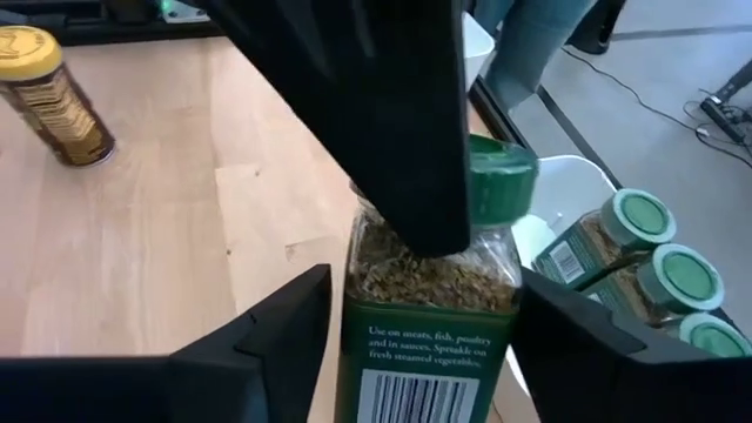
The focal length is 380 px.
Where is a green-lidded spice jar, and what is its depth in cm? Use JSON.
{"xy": [429, 307], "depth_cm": 8.7}
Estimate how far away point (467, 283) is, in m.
0.085
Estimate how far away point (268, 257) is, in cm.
32.1
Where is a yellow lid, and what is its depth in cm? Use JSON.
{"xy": [29, 47], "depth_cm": 26.7}
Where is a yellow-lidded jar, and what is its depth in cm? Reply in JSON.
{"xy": [40, 89], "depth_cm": 27.7}
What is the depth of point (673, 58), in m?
2.162
